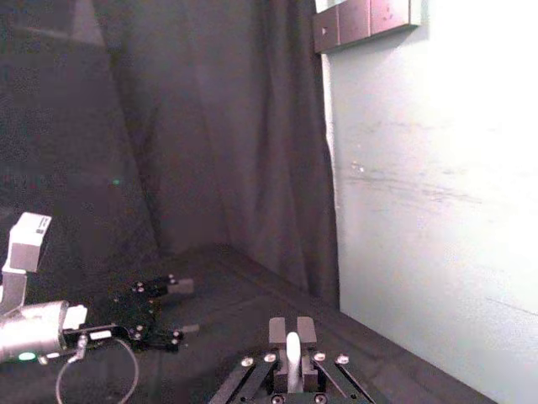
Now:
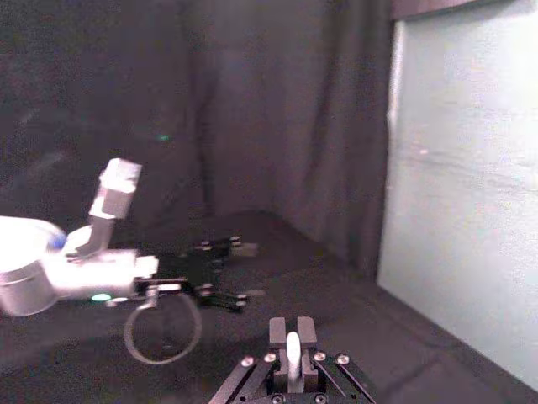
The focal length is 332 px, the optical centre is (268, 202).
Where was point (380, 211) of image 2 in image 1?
[331, 231]
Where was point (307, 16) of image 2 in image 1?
[236, 55]
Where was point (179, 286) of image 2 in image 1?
[110, 332]
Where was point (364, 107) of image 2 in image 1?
[302, 134]
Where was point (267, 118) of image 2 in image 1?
[210, 153]
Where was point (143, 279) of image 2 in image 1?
[73, 331]
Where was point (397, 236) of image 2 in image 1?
[351, 254]
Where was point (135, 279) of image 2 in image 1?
[65, 331]
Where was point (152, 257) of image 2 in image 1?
[82, 307]
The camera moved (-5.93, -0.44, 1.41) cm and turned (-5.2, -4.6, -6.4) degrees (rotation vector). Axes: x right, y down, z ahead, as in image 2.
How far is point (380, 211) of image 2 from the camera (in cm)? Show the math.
In image 1: (331, 231)
Lens distortion: small
Corrected for the turn = (331, 231) rotated by (5.2, 4.6, 6.4) degrees = (357, 210)
Parallax in x = 357 - 380 = -23 px
Pixels from centre = 357 - 268 = 89 px
Depth = (focal length * move right - pixels from centre * move ahead) / parallax = (332 * (-5.93) - 89 * 1.41) / (-23) = (-1968.76 - 125.49) / (-23) = -2094.25 / (-23) = 91.1 cm
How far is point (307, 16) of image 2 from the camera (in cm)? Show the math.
In image 1: (236, 55)
Lens distortion: small
Corrected for the turn = (236, 55) rotated by (5.2, 4.6, 6.4) degrees = (281, 17)
Parallax in x = 281 - 307 = -26 px
Pixels from centre = 281 - 268 = 13 px
Depth = (focal length * move right - pixels from centre * move ahead) / parallax = (332 * (-5.93) - 13 * 1.41) / (-26) = (-1968.76 - 18.33) / (-26) = -1987.09 / (-26) = 76.4 cm
